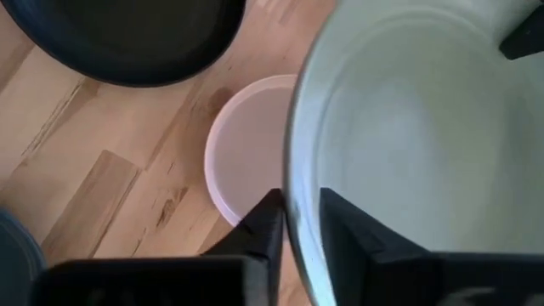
Measured at the fingertips, my distance to the black plate @ (x=134, y=42) is 23.7cm.
